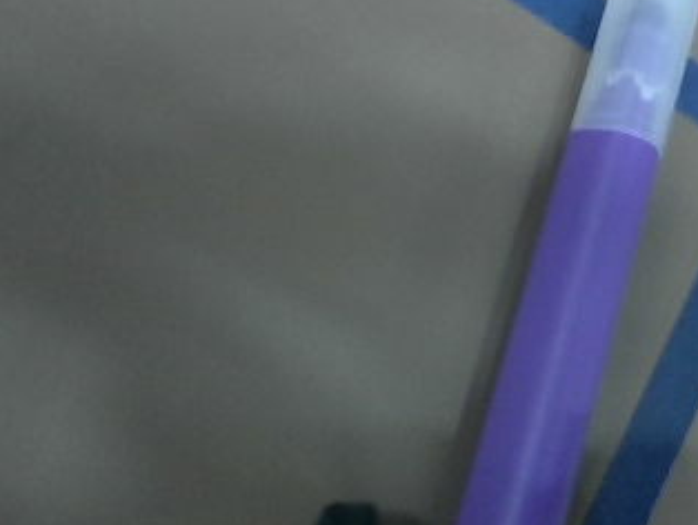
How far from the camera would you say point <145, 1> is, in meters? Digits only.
0.158

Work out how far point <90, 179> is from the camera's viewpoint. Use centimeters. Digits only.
15.4

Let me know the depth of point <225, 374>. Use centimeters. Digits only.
15.5

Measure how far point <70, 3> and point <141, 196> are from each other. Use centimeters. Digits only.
3.1

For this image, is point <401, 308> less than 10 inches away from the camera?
yep

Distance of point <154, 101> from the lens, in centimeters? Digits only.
15.7

